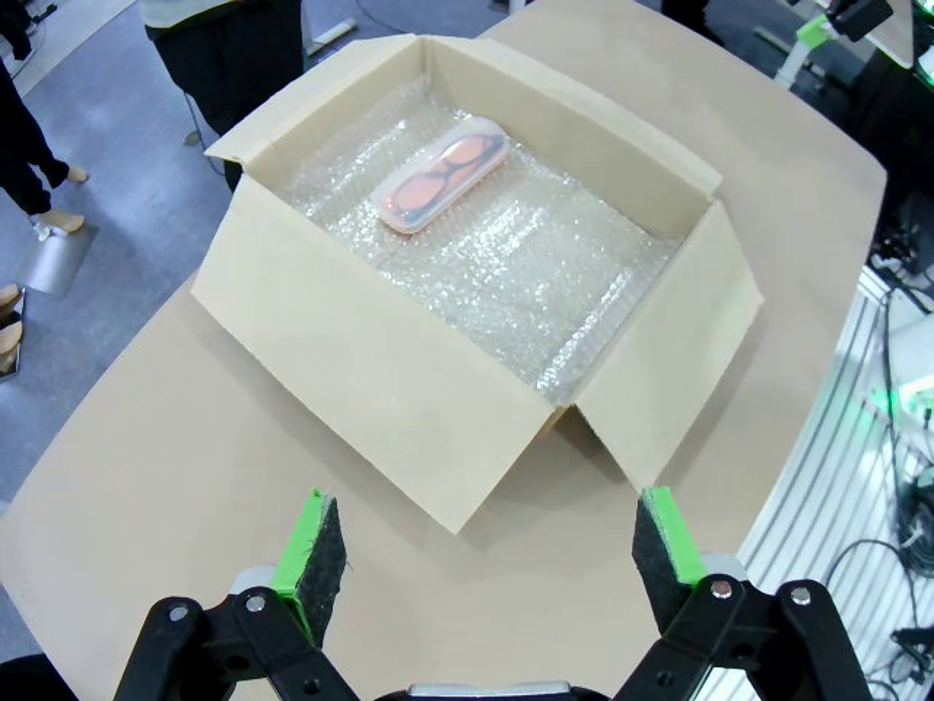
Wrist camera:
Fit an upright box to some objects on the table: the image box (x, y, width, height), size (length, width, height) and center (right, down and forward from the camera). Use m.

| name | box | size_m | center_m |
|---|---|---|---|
| open cardboard box | [193, 37, 569, 496] | [0.516, 0.423, 0.105] | [0.004, -0.111, 0.469] |

